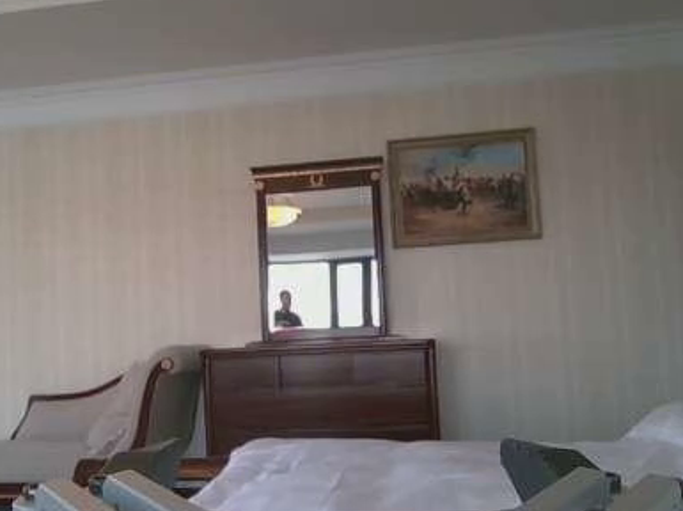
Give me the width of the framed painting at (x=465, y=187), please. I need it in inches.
Around 30.2 inches across.

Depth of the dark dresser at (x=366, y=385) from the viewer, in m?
Roughly 3.319 meters from the viewpoint.

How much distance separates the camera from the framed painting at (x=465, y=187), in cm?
It's roughly 375.0 centimeters from the lens.

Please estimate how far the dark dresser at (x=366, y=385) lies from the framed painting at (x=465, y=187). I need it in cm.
They're about 123.7 centimeters apart.

